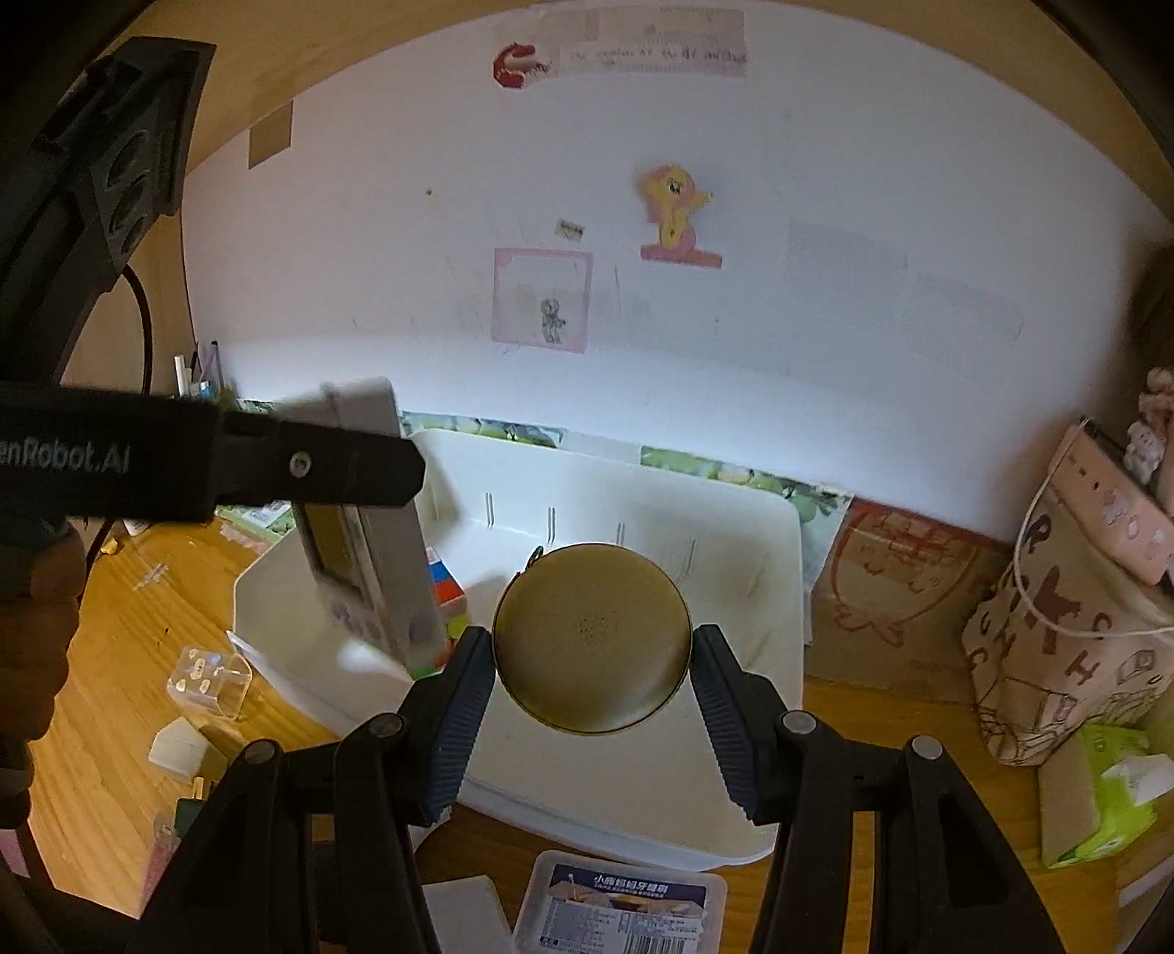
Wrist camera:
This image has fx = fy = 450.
Hey, how wide's the round gold metal compact? 0.051 m
Based on this photo, what's the distance between the grey handheld game console near (367, 544) and the round gold metal compact near (593, 639)? 0.064 m
what is distance of the round gold metal compact to the camera 0.111 m
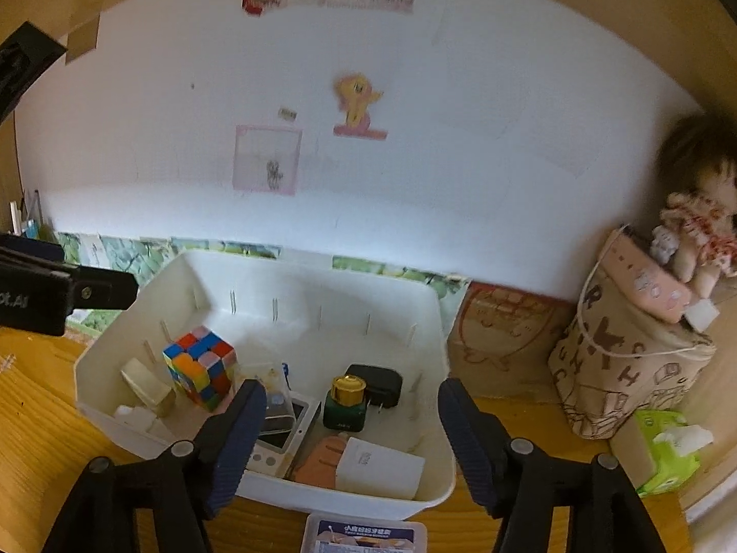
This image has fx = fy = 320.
Based on this photo, what's the distance between the white plastic bin near (108, 344) and the colourful puzzle cube near (201, 367)? 0.101 m
what is distance of the colourful puzzle cube to the camera 0.256 m
